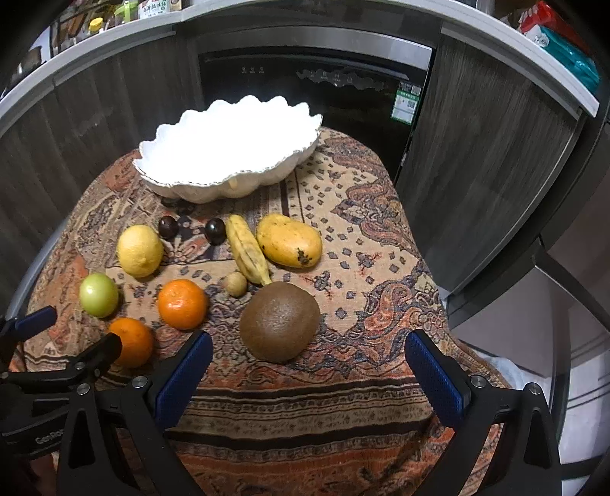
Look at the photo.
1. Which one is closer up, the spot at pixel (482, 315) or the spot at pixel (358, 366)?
the spot at pixel (358, 366)
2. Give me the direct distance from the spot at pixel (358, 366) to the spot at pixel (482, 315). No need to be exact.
551 mm
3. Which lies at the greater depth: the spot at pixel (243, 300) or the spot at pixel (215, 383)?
the spot at pixel (243, 300)
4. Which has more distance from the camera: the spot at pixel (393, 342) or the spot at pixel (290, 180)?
the spot at pixel (290, 180)
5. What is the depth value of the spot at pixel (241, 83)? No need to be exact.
464 mm
